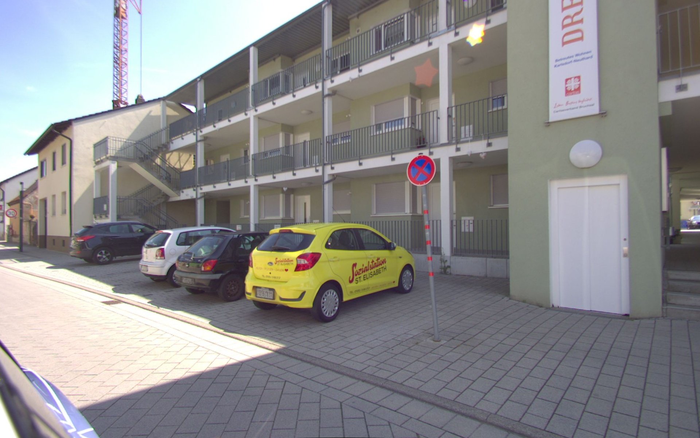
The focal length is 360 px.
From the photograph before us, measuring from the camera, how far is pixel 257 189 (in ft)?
53.9

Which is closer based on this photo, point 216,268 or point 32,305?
point 216,268

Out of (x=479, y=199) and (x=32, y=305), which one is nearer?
(x=32, y=305)

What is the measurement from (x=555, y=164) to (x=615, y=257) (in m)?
1.77

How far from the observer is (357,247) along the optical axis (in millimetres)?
6688

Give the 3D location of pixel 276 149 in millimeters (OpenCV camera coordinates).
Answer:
(-3337, -3266, 17981)

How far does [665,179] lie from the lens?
5.47 m

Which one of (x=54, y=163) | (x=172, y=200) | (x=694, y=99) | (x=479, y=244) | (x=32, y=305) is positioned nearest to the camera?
(x=694, y=99)

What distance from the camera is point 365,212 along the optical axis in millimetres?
13867

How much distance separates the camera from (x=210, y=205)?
23600mm

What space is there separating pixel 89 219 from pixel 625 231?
2427cm

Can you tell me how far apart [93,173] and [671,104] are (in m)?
24.8

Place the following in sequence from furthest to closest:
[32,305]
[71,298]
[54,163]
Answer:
[54,163] > [71,298] > [32,305]

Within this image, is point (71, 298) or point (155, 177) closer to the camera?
point (71, 298)

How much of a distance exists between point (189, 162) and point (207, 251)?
19.7 meters

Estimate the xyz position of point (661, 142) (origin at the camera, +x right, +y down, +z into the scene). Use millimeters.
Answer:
(4779, -1111, 5493)

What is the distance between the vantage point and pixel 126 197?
2221 centimetres

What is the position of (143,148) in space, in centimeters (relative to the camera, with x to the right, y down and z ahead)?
(-1104, -367, 1991)

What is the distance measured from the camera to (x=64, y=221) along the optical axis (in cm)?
2166

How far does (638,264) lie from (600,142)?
6.44 feet

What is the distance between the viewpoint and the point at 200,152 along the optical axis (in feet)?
65.2

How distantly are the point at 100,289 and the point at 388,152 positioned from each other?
9.76 meters

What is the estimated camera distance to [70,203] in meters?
20.5
